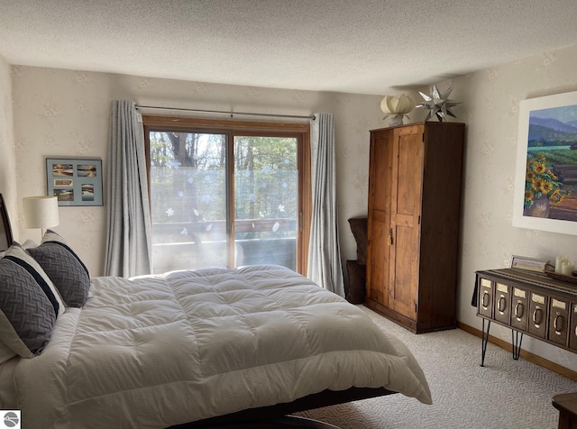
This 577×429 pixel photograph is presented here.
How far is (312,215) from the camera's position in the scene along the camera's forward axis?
16.3 feet

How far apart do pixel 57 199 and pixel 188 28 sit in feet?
6.75

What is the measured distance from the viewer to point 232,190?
15.5ft

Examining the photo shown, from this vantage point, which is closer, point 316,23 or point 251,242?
point 316,23

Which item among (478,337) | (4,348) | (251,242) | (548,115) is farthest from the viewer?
(251,242)

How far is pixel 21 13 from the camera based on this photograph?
2602mm

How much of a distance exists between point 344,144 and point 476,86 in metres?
1.60

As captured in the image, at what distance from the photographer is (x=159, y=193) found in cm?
446

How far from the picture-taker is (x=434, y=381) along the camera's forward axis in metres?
3.15

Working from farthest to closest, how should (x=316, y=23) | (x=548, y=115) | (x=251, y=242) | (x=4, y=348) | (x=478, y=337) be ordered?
(x=251, y=242) > (x=478, y=337) > (x=548, y=115) > (x=316, y=23) > (x=4, y=348)

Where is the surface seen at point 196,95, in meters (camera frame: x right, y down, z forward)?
(-0.98, -1.26, 4.47)

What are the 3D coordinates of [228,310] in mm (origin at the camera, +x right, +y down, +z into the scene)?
(-354, 566, 2477)

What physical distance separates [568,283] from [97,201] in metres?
4.13

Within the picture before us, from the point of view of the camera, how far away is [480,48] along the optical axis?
3.26 meters

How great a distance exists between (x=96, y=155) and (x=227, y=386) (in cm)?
308

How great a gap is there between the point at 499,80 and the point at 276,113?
2281mm

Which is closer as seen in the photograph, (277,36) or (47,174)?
(277,36)

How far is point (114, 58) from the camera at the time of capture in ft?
11.8

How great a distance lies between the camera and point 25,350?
1.87 m

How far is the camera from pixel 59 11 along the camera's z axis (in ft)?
8.39

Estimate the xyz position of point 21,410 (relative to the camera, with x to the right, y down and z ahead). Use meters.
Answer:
(-1.10, 0.81, 1.73)

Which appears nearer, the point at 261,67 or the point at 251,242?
the point at 261,67

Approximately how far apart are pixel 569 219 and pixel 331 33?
2.25 m
